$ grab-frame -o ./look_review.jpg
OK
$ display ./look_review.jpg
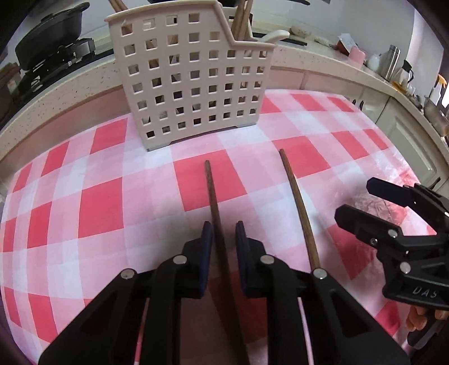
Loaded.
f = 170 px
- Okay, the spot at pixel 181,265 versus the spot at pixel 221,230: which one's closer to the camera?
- the spot at pixel 181,265
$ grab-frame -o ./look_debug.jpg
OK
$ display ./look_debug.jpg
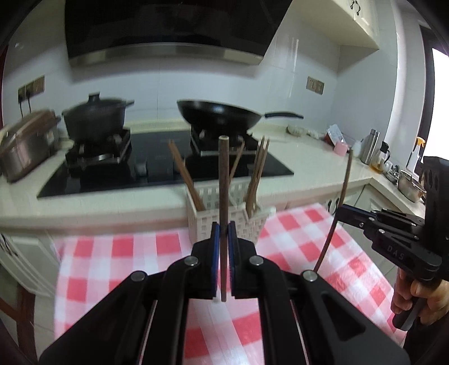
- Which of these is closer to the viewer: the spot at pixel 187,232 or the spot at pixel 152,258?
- the spot at pixel 152,258
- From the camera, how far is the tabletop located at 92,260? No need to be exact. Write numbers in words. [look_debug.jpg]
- twenty-eight centimetres
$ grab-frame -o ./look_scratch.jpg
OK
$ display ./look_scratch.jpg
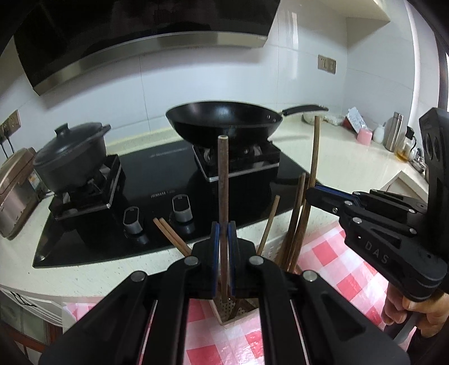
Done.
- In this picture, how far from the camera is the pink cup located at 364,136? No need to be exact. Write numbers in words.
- sixty-three centimetres
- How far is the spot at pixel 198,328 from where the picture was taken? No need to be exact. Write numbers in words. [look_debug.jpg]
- twenty-two centimetres
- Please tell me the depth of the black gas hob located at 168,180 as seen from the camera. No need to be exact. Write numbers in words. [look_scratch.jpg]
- forty-four centimetres
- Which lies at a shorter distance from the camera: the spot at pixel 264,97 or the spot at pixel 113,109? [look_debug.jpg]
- the spot at pixel 113,109
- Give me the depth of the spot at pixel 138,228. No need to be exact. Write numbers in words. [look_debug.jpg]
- thirty-seven centimetres
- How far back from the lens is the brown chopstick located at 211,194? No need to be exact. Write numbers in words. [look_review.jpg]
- fifteen centimetres
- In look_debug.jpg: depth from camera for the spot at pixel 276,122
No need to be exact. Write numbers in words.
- one hundred centimetres
